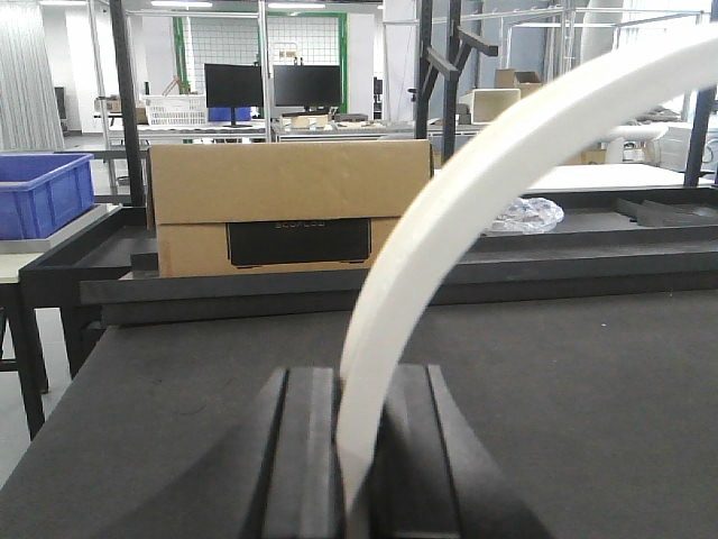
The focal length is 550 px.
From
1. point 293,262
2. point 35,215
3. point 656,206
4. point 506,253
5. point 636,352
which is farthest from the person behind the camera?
point 656,206

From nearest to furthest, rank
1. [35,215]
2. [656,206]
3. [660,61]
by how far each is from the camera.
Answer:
[660,61]
[35,215]
[656,206]

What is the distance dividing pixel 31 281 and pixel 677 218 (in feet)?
5.78

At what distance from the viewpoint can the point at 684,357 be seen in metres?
0.78

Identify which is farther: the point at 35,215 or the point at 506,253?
the point at 35,215

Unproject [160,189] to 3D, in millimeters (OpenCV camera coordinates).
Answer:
(-285, -85, 864)

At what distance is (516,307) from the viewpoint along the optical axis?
950 mm

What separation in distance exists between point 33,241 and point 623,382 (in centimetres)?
129.5

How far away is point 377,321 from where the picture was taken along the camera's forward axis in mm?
82

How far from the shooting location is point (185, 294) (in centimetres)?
87.7

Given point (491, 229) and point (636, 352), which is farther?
point (491, 229)

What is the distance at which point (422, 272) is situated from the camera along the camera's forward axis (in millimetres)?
81

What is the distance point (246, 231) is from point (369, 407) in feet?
2.73

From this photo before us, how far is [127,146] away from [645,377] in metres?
1.52

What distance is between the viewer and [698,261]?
3.240 feet

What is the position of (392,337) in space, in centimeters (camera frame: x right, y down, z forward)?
(0.7, 1.4, 8.2)

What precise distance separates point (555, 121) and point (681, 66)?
0.02 metres

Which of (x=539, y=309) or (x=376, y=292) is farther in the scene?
(x=539, y=309)

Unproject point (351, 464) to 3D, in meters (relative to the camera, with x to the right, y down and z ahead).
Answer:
(0.001, 0.033, 0.083)

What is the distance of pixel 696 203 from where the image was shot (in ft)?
6.45

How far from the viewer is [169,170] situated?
33.90 inches

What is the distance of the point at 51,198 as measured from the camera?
4.678ft

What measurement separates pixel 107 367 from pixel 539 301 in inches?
27.44
